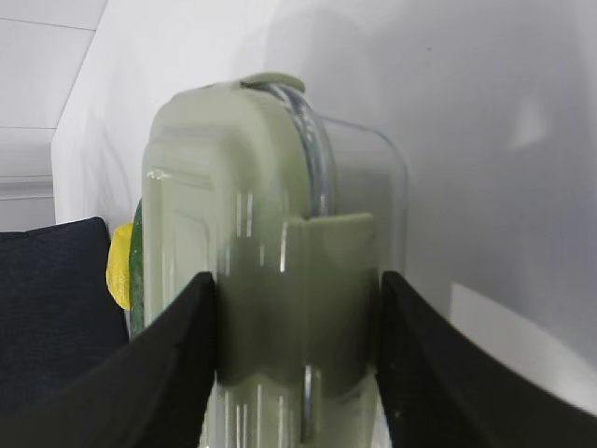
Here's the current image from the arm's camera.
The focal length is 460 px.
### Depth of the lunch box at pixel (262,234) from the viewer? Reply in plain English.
It's 98 millimetres away.

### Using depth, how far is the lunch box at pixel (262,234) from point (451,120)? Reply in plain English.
The distance is about 69 millimetres.

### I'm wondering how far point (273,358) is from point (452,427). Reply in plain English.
It's about 45 millimetres.

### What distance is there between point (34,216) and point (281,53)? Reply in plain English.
My estimate is 1141 millimetres.

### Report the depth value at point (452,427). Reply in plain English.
Approximately 64 millimetres.

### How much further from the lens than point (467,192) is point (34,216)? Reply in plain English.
Roughly 1010 millimetres.

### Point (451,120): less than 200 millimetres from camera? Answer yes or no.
Yes.

